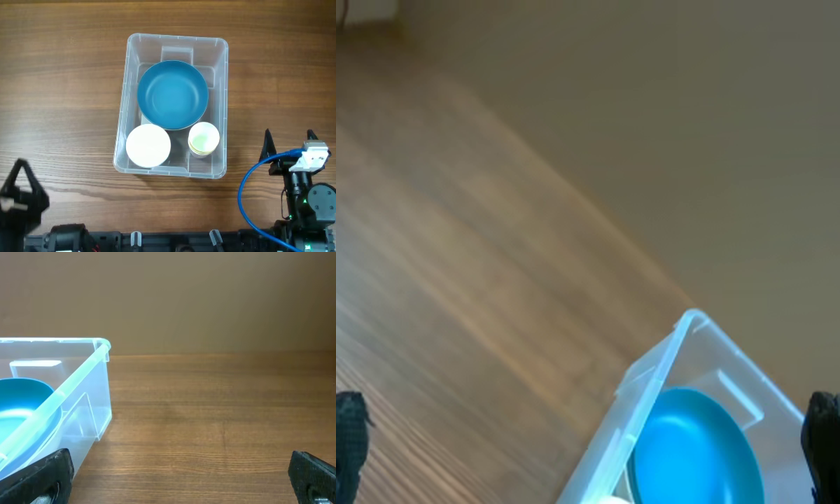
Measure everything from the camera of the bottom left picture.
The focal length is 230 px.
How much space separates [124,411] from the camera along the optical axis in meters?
0.425

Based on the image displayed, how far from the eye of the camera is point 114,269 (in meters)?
0.531

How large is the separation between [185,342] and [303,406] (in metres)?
0.331

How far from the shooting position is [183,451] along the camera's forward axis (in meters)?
0.330

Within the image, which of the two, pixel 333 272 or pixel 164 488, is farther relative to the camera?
pixel 333 272

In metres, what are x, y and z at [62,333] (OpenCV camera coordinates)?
(-0.277, -0.118, 0.624)

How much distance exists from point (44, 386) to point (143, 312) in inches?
12.25

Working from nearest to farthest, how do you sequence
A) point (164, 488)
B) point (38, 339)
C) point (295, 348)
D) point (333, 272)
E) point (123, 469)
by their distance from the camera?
point (164, 488) → point (123, 469) → point (38, 339) → point (333, 272) → point (295, 348)

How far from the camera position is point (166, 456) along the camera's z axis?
32.6cm

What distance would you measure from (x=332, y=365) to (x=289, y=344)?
11.8 cm

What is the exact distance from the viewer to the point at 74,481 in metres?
0.302

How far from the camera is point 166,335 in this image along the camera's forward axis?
1.993ft

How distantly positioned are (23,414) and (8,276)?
1.225 ft

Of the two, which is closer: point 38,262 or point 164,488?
point 164,488

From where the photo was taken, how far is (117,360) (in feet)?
2.020

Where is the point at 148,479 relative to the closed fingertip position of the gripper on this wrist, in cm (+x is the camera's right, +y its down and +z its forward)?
(-3.2, 9.6, 20.1)

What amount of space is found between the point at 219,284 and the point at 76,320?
1.219ft

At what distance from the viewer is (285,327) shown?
0.573 metres

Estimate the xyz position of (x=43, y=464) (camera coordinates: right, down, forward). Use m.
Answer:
(-0.041, 0.029, 0.078)

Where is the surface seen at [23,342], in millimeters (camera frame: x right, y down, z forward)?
(-237, -58, 393)

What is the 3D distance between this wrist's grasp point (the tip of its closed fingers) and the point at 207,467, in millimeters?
231

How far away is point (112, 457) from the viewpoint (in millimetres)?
332

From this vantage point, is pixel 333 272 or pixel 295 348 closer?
pixel 333 272

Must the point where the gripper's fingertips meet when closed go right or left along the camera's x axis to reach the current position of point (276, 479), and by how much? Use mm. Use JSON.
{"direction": "right", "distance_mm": 130}

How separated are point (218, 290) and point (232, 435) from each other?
13.96 inches

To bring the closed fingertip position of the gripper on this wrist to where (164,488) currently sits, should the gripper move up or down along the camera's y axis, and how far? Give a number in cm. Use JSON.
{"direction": "down", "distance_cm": 10.2}

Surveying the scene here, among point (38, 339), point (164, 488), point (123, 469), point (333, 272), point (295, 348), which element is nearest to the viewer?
point (164, 488)
